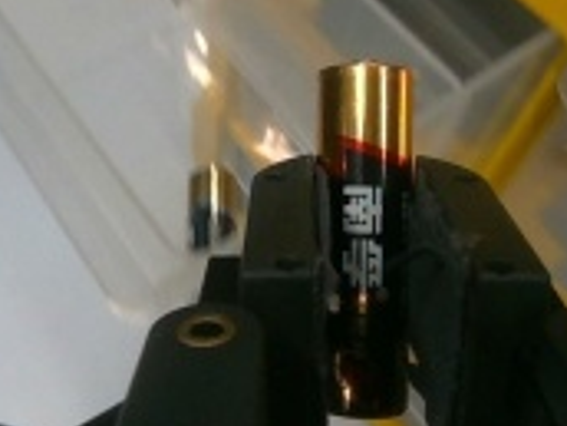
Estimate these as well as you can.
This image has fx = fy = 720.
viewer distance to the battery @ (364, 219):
9.7 centimeters.
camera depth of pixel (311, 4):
17.9 centimeters.
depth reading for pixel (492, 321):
7.5 centimeters.
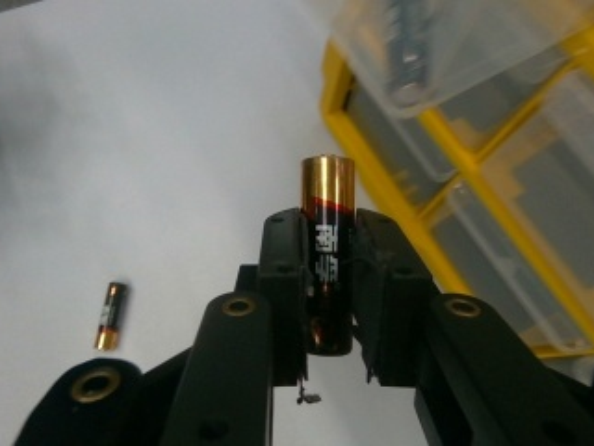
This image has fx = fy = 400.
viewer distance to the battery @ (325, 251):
9.3 centimeters.
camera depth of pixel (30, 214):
32.8 centimeters.
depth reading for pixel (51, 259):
31.6 centimeters.
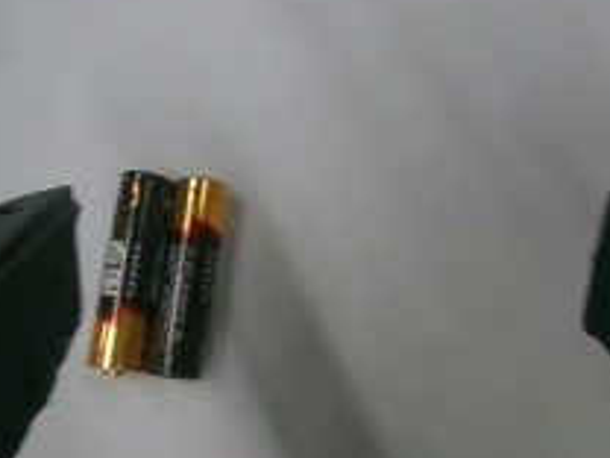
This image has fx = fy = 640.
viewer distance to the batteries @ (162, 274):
15.6 centimeters.
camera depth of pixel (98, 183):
17.3 centimeters.
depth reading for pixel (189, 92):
17.9 centimeters.
